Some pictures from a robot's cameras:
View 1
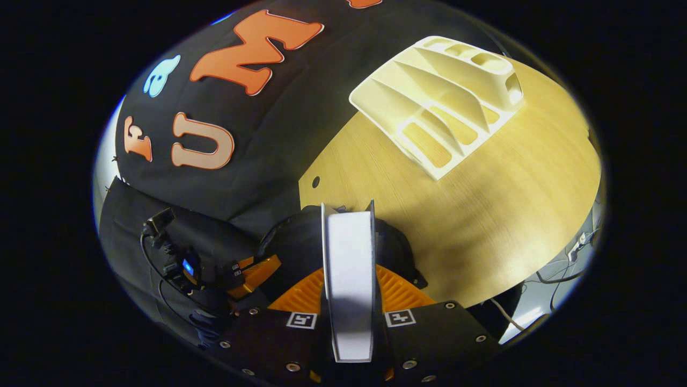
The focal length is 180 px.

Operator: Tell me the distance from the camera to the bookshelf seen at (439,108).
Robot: ~33.2 cm
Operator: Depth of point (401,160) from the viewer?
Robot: ~41.7 cm
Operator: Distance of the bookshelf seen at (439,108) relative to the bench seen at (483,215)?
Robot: ~31.1 cm
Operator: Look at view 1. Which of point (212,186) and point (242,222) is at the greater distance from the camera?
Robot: Point (242,222)
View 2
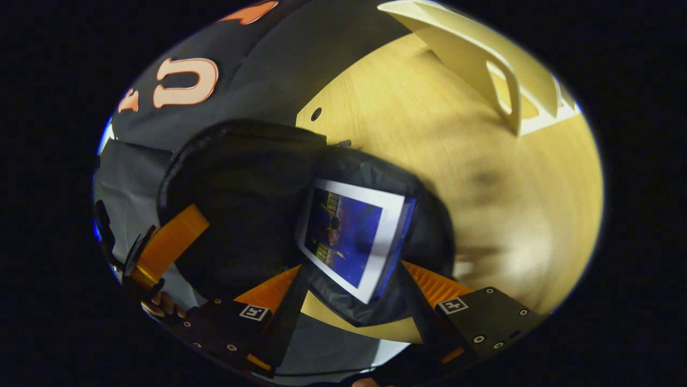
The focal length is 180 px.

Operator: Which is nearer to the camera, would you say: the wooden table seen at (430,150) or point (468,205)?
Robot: Point (468,205)
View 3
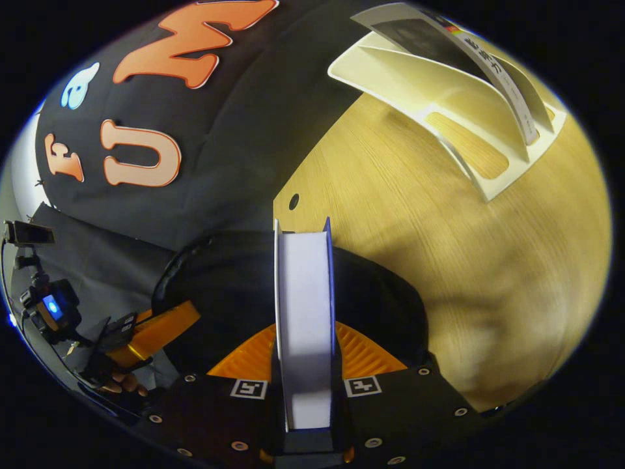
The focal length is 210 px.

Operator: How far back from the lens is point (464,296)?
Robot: ~18.1 cm
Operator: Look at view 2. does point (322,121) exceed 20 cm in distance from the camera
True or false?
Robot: True
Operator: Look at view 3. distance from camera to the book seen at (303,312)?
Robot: ~11.4 cm
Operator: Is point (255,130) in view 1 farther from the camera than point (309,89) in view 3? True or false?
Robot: True
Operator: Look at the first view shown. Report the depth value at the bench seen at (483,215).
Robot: ~23.6 cm
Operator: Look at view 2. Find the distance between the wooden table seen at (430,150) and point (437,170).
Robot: ~3.7 cm
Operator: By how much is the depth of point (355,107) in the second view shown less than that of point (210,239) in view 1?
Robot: 27.4 cm
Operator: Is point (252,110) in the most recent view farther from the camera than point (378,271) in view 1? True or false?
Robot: True
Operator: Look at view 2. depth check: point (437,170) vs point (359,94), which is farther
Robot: Point (359,94)
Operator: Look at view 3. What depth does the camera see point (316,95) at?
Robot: ~42.6 cm
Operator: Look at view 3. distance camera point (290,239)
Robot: ~13.3 cm
